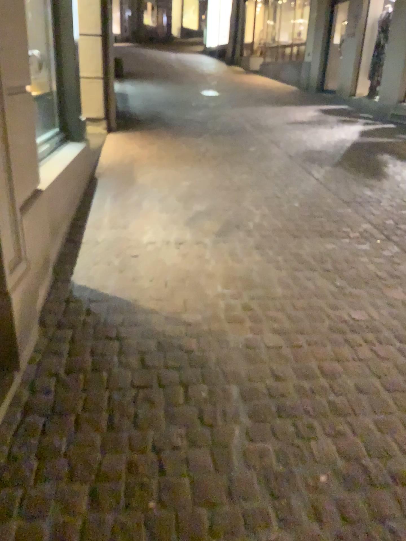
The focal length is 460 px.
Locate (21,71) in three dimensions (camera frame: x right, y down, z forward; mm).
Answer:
(-703, -749, 1769)

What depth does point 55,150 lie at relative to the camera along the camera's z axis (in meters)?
3.23

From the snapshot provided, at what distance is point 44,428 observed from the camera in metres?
1.64

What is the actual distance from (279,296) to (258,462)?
3.76ft

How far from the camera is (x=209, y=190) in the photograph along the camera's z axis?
4.14m

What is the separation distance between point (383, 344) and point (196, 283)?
1.04m

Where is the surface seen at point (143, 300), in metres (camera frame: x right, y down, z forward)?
(-0.31, 0.19, 2.44)

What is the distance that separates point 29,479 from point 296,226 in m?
2.62

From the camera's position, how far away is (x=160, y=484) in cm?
146

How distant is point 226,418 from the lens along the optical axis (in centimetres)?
174

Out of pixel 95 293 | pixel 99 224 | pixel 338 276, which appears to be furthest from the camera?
pixel 99 224

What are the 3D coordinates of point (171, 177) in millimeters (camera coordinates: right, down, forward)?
(-298, -842, 4402)

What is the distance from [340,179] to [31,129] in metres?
3.51

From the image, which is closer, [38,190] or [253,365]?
[253,365]

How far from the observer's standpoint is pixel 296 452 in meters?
1.61

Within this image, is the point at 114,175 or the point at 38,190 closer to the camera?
the point at 38,190

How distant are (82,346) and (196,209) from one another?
1898mm

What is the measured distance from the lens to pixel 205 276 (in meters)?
2.71

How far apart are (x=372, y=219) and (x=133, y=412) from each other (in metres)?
2.81

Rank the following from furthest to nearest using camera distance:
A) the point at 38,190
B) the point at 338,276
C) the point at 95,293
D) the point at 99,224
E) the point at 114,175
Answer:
the point at 114,175, the point at 99,224, the point at 338,276, the point at 95,293, the point at 38,190

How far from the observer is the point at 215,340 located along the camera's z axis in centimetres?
217

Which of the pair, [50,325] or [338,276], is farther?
[338,276]

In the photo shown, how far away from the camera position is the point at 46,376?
6.15 feet
